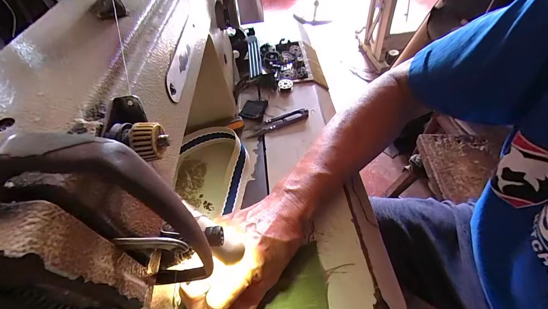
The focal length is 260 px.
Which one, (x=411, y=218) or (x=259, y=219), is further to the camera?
(x=411, y=218)

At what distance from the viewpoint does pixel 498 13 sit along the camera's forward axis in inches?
10.23

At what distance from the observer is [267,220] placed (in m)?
0.235

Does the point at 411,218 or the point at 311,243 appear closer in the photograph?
the point at 311,243

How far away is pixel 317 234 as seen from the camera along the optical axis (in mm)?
285

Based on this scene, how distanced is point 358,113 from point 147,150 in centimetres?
27.4

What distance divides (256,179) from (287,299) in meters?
0.147

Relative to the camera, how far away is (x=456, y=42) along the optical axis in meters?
0.286

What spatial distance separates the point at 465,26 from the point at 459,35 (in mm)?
15

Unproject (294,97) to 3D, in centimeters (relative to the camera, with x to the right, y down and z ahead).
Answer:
(3.4, -9.6, 43.9)

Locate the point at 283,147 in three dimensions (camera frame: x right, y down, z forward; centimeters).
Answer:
(1.4, -1.0, 37.5)

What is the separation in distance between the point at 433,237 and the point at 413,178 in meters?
0.471

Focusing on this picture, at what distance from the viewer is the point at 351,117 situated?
0.318 meters

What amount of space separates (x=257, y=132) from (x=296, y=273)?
20.9 centimetres

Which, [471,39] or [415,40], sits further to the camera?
[415,40]

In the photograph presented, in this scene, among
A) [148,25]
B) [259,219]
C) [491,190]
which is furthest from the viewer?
[491,190]

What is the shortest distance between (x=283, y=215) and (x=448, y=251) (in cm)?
32.4

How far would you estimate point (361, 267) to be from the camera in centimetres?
25.9

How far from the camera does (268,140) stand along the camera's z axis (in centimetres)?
38.2

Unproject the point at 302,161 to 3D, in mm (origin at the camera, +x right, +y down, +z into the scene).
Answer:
(33, 8, 303)

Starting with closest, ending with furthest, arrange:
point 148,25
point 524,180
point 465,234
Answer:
1. point 148,25
2. point 524,180
3. point 465,234

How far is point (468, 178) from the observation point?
0.657 metres

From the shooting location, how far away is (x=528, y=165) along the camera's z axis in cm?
25.2
